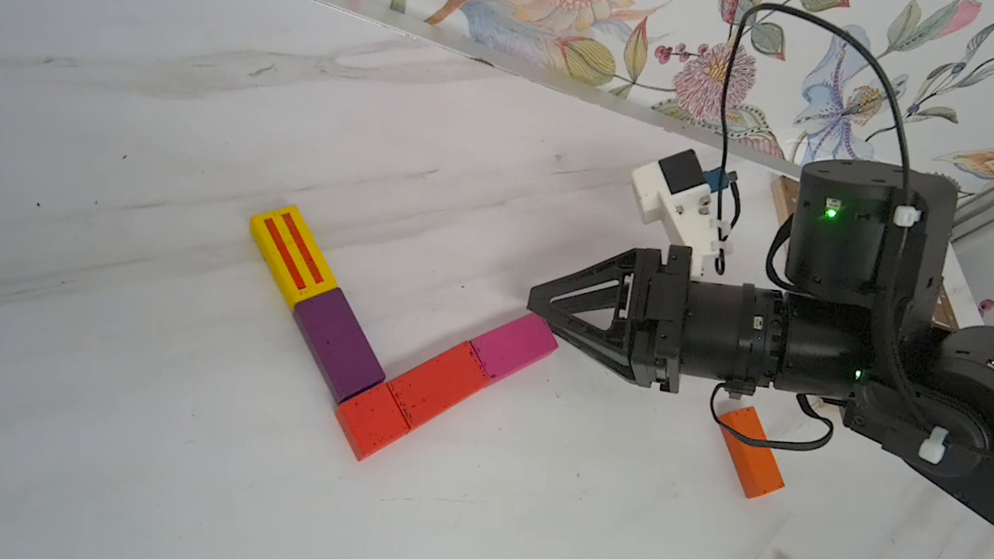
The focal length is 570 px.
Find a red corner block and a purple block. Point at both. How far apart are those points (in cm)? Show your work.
Red corner block: at (373, 424), depth ≈ 31.5 cm
Purple block: at (329, 325), depth ≈ 32.8 cm
Difference across the image ≈ 5.9 cm
Depth difference = 32.8 − 31.5 = 1.3 cm
Straight-line distance = √(difference across the image² + depth difference²) = √(5.9² + 1.3²) = 6.0 cm
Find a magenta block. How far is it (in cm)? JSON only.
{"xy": [520, 343], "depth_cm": 37.7}
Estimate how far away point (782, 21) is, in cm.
54.9
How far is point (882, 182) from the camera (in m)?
0.27
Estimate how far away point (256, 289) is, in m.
0.33
